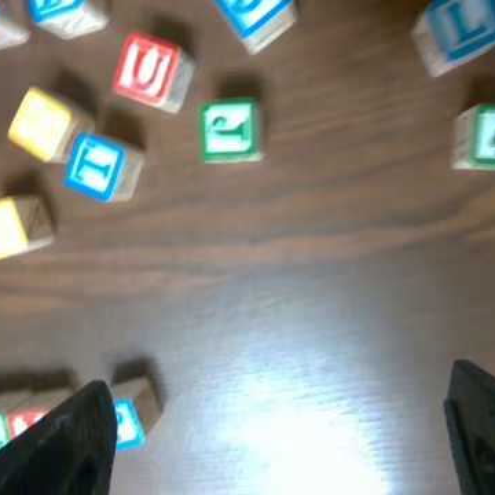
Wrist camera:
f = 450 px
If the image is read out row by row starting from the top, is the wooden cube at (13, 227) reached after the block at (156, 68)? yes
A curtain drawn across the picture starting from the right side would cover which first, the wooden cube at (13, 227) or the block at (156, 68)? the block
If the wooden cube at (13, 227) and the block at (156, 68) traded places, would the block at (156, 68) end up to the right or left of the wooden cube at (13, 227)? left
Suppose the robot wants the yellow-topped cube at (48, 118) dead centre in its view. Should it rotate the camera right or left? left
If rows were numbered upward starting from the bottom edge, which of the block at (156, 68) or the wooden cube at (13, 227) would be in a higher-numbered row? the block
